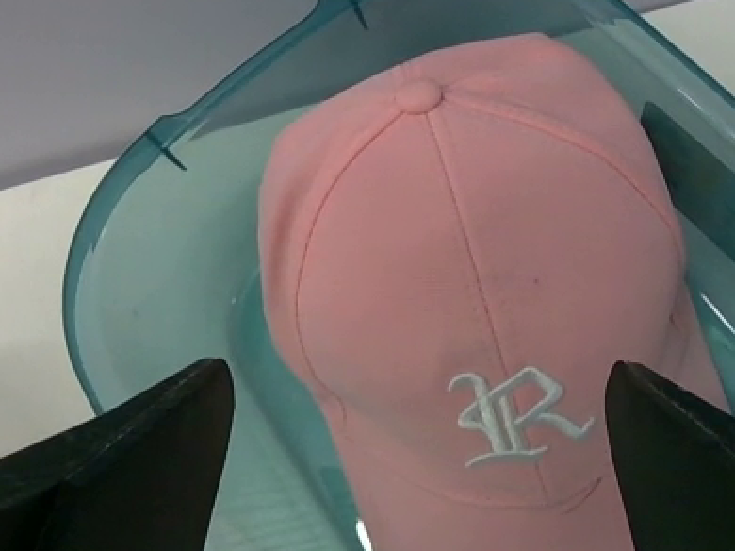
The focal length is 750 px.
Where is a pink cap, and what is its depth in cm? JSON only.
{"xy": [470, 234], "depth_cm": 23.1}
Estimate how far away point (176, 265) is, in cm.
32.7
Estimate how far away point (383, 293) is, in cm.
23.8
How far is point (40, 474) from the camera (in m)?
0.087
